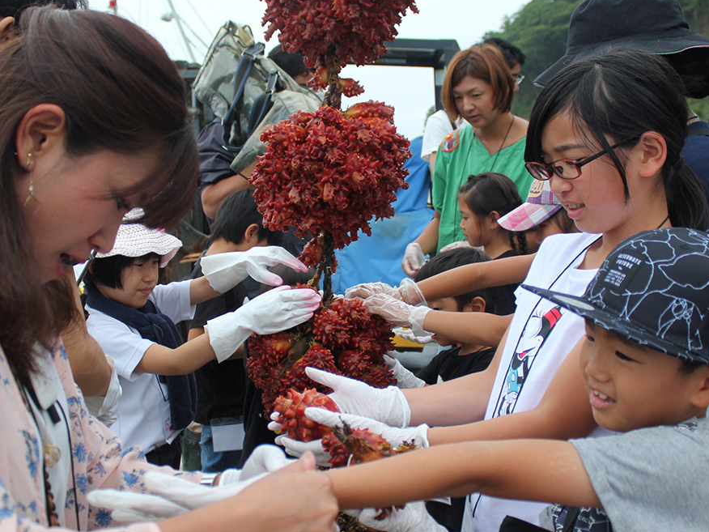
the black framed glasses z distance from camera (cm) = 99.5
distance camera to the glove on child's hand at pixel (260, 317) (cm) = 126.9
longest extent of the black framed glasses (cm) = 14.2
